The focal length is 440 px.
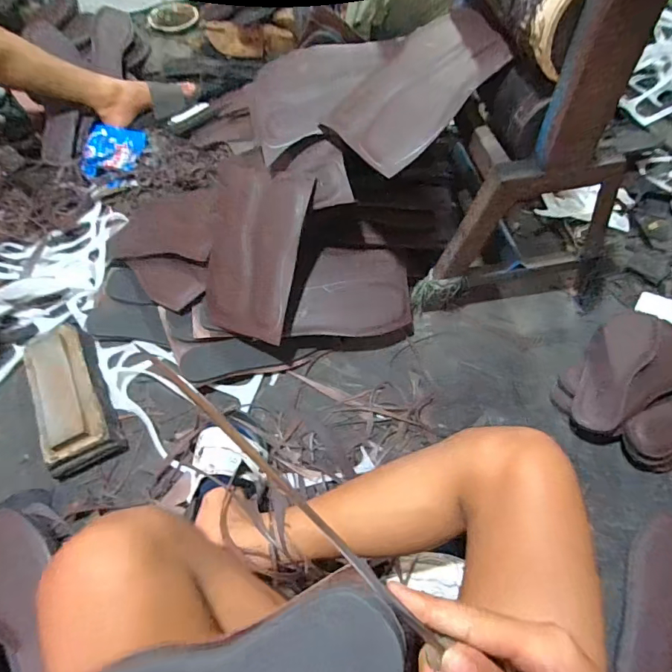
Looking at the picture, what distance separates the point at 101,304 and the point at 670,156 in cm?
128.2

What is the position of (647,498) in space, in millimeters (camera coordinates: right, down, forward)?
(464, 242, 634)

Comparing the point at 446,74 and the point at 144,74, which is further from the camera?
the point at 144,74

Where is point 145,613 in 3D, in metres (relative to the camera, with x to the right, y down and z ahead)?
(-0.137, 0.200, 0.318)

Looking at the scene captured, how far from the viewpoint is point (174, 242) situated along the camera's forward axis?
2.689ft

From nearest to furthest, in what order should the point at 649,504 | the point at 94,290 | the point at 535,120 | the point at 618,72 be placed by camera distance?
the point at 618,72 → the point at 535,120 → the point at 649,504 → the point at 94,290

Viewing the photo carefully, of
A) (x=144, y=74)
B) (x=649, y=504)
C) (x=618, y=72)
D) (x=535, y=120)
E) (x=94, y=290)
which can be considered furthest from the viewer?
(x=144, y=74)

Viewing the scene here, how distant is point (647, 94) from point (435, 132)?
2.844ft

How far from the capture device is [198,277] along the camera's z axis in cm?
77.2

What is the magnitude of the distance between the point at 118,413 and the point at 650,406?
2.744ft

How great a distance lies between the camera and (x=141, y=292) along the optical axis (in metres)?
0.811

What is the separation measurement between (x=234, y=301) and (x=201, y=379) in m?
0.137

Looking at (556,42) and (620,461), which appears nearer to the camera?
(556,42)

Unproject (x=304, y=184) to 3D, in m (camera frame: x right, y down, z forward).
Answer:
(-0.047, -0.229, 0.683)

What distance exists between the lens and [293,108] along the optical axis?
26.79 inches

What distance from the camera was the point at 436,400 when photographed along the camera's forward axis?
0.720 metres

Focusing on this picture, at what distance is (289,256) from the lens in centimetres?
68.3

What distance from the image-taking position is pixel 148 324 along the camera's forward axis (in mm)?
783

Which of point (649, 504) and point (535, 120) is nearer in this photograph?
point (535, 120)

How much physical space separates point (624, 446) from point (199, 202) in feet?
2.723

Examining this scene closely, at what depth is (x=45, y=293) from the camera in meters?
0.844

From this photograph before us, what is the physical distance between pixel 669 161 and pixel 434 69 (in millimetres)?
742

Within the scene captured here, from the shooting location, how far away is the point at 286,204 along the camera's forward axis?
68.5 centimetres
